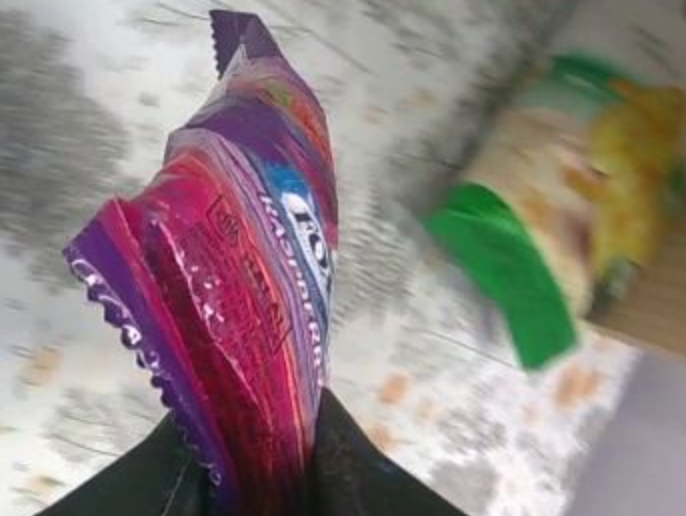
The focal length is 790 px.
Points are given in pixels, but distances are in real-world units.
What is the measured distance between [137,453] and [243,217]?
38 mm

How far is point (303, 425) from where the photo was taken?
0.113m

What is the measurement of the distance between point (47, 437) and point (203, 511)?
0.248 m

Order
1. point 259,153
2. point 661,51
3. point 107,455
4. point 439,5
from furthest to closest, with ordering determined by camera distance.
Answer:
point 661,51 > point 439,5 > point 107,455 > point 259,153

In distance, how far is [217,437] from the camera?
0.335 feet

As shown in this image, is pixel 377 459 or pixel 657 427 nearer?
pixel 377 459

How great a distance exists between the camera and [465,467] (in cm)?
57.0

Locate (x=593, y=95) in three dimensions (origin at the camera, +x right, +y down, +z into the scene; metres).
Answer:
(0.130, -0.085, 0.430)

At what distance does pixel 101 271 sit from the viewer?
0.096 metres

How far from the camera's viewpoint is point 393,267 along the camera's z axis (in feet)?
1.453

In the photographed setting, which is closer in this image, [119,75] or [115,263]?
[115,263]

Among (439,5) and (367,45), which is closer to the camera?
(367,45)

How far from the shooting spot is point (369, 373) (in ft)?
1.493

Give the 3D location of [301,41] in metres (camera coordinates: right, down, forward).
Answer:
(-0.019, -0.095, 0.352)

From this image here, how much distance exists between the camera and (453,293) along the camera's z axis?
0.494 metres

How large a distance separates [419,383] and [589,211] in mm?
147

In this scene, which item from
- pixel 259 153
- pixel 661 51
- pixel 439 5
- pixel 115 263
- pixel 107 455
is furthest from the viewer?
pixel 661 51

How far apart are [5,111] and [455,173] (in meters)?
0.266

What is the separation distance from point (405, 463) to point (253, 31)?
37.1 centimetres

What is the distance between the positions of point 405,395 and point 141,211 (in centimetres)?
40.3

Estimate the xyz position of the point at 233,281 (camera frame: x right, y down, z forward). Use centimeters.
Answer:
(-1.5, 0.3, 10.7)

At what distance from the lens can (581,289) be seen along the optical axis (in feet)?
1.488

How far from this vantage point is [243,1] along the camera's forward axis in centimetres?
32.4
